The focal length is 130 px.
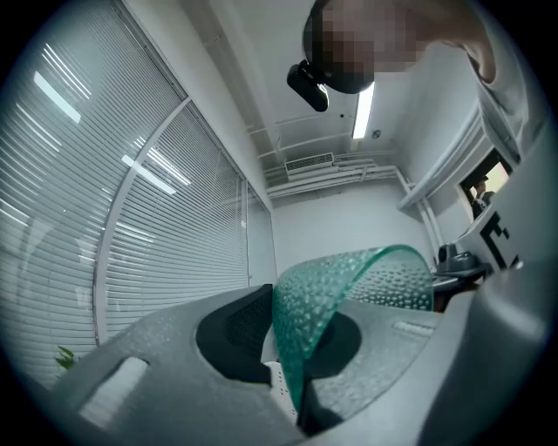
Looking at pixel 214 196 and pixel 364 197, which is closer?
pixel 214 196

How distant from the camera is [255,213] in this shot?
180.5 centimetres

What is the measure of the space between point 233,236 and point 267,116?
6.359ft

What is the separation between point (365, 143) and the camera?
85.08 inches

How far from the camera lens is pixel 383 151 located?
7.143 ft

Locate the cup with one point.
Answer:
(367, 277)

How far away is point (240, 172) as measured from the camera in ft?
4.941

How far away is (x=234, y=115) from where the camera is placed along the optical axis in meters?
1.568

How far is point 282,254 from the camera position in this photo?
8.193 ft

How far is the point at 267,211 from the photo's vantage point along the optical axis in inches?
96.82

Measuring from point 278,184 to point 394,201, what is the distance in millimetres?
2684

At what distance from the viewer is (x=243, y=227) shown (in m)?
1.348

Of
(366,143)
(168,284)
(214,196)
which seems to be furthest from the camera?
(366,143)

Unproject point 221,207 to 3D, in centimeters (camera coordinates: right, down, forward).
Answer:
(-45.6, -12.0, 103.3)

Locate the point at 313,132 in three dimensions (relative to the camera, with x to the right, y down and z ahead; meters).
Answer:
(0.680, -1.682, 2.136)

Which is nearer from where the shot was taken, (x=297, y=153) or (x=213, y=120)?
(x=213, y=120)

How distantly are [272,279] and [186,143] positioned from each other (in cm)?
196.6

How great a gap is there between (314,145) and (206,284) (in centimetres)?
282.1
